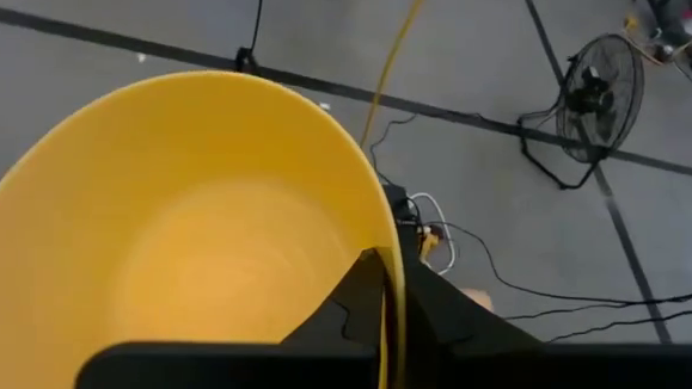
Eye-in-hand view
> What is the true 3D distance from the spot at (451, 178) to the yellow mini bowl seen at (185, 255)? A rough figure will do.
49 in
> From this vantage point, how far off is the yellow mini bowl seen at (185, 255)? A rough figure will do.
6 in
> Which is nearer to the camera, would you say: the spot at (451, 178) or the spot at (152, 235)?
the spot at (152, 235)
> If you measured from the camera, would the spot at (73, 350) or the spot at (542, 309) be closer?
the spot at (73, 350)
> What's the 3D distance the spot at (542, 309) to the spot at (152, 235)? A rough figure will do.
50 in
